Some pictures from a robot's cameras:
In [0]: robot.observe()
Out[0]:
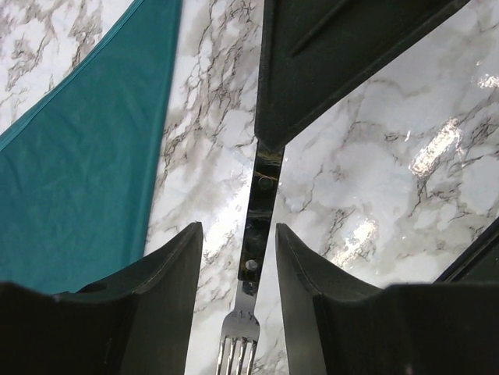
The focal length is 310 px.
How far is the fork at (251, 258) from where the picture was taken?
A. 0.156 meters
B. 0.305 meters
A
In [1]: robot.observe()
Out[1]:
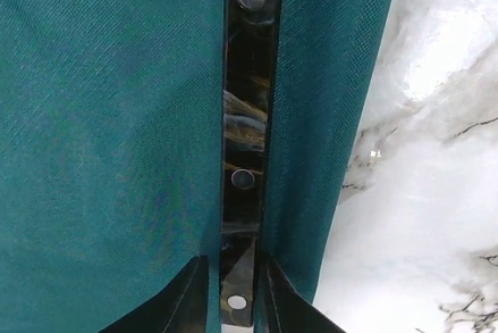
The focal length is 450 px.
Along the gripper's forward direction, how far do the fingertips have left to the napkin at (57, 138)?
0.021 meters.
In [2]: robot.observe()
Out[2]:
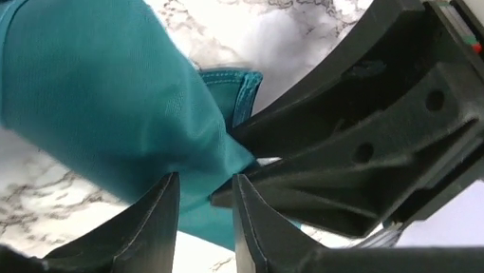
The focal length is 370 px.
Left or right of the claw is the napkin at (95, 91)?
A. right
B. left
B
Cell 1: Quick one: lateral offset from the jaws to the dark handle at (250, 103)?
Right 0.006 meters.
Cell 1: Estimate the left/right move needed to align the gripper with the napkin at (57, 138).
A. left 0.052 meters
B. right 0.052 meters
A
